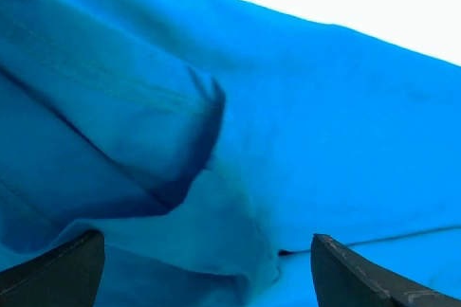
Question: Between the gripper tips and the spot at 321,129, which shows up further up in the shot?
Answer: the spot at 321,129

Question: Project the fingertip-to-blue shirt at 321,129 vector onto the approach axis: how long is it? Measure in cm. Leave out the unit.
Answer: 6.3

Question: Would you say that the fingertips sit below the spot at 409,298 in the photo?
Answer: no

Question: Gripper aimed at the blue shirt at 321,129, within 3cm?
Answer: no

